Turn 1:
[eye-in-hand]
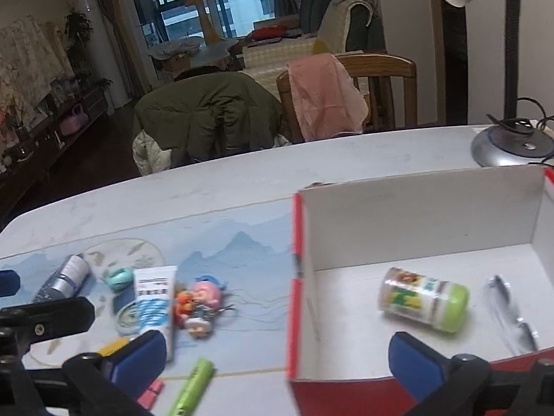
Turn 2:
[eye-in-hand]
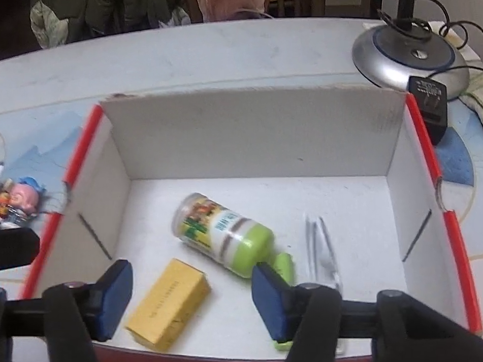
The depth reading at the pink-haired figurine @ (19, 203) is 381 mm.
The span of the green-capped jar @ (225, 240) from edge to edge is 43 mm.
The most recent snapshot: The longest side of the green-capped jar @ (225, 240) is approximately 89 mm.
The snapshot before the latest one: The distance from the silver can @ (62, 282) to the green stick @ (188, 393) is 274 mm.
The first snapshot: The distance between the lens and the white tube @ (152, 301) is 396 mm.
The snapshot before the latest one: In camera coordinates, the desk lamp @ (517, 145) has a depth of 503 mm.
